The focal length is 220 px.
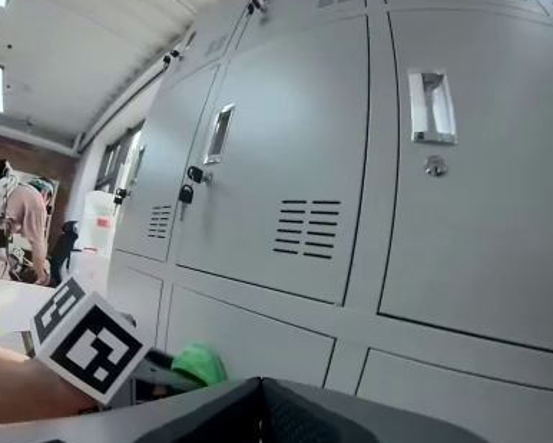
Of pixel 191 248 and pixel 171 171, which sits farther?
pixel 171 171

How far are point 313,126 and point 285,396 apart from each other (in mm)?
270

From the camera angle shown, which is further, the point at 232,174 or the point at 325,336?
the point at 232,174

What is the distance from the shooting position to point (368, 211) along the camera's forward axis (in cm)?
20.2

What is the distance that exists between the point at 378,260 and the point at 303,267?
0.075m

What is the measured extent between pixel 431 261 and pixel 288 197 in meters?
0.159

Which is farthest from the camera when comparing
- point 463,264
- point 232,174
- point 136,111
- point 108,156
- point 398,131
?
point 108,156

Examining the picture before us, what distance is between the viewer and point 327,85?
0.270 metres

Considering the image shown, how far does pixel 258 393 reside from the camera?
0.268 feet

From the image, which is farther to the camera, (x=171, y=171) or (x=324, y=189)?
(x=171, y=171)

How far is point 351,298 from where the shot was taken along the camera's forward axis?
0.185 m

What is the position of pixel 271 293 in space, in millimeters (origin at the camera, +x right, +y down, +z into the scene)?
(-5, 77, 227)

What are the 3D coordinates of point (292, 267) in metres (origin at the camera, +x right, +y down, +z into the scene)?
(0.018, 0.048, 0.224)

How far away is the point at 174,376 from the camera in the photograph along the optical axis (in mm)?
170

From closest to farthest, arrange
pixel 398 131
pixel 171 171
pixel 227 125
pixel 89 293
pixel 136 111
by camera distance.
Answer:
pixel 89 293
pixel 398 131
pixel 227 125
pixel 171 171
pixel 136 111

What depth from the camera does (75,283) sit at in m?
0.135

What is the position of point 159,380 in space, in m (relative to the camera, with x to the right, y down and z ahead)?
(-0.112, 0.144, 0.151)

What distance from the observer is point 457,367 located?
122 millimetres

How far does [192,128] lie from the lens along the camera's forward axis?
1.323 ft

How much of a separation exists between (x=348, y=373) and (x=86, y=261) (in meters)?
1.860

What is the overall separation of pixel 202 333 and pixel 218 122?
33.7cm

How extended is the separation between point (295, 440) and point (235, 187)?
0.282 m

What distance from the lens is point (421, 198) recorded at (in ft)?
0.594
